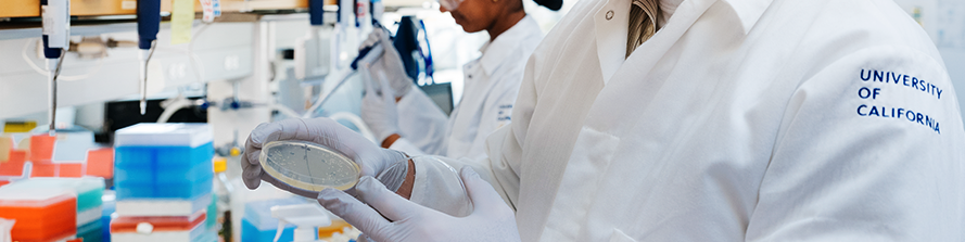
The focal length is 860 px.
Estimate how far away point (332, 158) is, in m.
0.80
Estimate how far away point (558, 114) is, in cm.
87.1
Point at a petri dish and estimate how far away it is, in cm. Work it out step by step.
Location: (308, 165)
Opposite edges: (259, 155), (358, 176)
Apparent span = sqrt((358 - 259)**2 + (176 - 155)**2) = 101 px
True span ~ 9.3 cm
Depth = focal length * true span / apparent span = 860 * 9.3 / 101 = 79.2 cm
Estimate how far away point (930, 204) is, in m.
0.63
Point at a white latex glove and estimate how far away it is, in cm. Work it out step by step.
Location: (319, 137)
Opposite edges: (245, 148), (404, 154)
Apparent span = sqrt((404 - 245)**2 + (154 - 148)**2) = 159 px
True span ~ 14.9 cm
Depth = focal length * true span / apparent span = 860 * 14.9 / 159 = 80.6 cm
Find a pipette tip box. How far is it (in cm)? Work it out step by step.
Location: (163, 161)
Opposite edges: (114, 165), (213, 156)
Apparent span = sqrt((213 - 114)**2 + (165 - 156)**2) = 99 px
True span ~ 12.1 cm
Depth = focal length * true span / apparent span = 860 * 12.1 / 99 = 105.1 cm
